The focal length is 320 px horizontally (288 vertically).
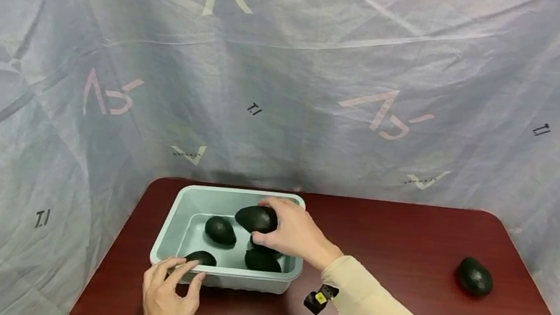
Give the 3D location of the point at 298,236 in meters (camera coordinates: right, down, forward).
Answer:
(0.029, 0.136, 0.509)

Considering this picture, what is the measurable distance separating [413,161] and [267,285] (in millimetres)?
460

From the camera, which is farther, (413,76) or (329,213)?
(329,213)

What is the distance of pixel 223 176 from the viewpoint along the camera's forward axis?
92.6 cm

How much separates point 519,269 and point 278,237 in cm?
66.3

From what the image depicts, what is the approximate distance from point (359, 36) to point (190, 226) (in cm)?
62.7

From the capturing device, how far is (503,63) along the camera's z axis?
0.554m

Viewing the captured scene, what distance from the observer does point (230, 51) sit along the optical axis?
0.602m

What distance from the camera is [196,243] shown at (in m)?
0.788

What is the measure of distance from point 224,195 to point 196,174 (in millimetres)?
178

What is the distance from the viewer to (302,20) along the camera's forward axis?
502 millimetres

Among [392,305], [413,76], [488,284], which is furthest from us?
[488,284]

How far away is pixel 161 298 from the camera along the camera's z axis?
53.3 cm

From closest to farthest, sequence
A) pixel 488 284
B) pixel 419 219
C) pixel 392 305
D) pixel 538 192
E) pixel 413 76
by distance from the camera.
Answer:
1. pixel 392 305
2. pixel 413 76
3. pixel 488 284
4. pixel 538 192
5. pixel 419 219

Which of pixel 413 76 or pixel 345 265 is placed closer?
pixel 345 265

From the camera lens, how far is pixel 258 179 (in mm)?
911

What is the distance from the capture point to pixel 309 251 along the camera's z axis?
49.7cm

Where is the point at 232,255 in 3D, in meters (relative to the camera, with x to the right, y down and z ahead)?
(-0.117, 0.265, 0.804)

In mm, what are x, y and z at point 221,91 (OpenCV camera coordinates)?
(-127, -160, 682)

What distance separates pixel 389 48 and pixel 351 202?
0.605 meters

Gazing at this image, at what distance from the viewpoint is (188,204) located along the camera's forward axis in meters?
0.760

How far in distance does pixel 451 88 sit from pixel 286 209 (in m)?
0.399
